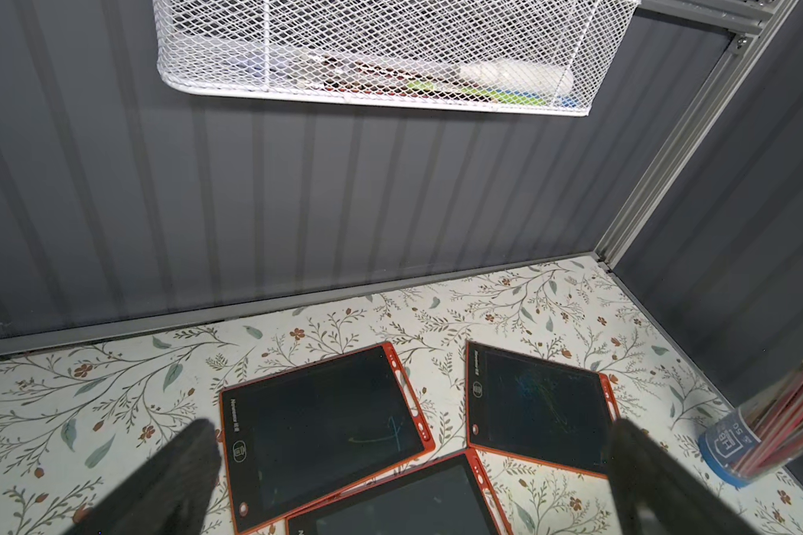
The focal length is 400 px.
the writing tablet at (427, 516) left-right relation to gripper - Right
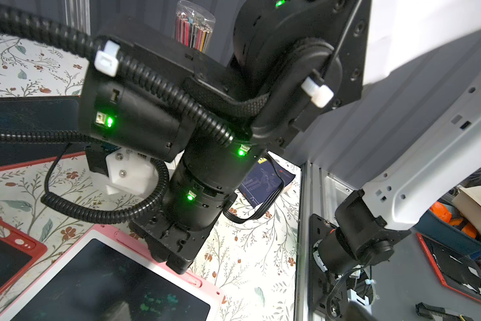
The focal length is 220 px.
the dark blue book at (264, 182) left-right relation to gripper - Right
